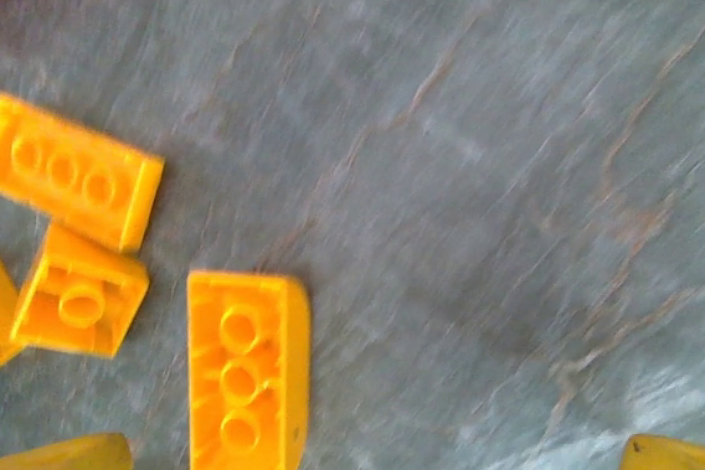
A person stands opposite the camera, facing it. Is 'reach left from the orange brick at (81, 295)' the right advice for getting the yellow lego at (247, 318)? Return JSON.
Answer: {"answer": "yes"}
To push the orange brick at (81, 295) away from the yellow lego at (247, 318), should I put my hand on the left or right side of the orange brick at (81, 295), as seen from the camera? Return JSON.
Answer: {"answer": "right"}
